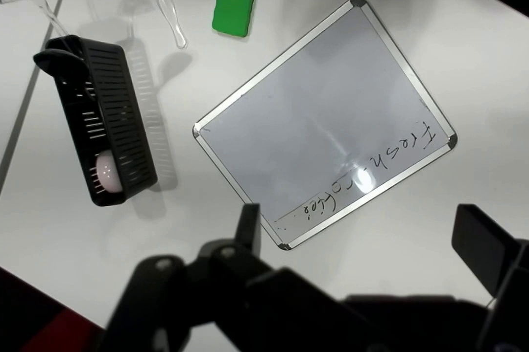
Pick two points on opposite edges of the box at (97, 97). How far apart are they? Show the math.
True size ≈ 25.1 cm
Endpoints: (82, 38), (125, 200)
Size in the image = sqrt((125 - 82)^2 + (200 - 38)^2) = 168 px
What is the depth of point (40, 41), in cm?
64.2
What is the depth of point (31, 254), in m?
0.760
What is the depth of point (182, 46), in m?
0.609
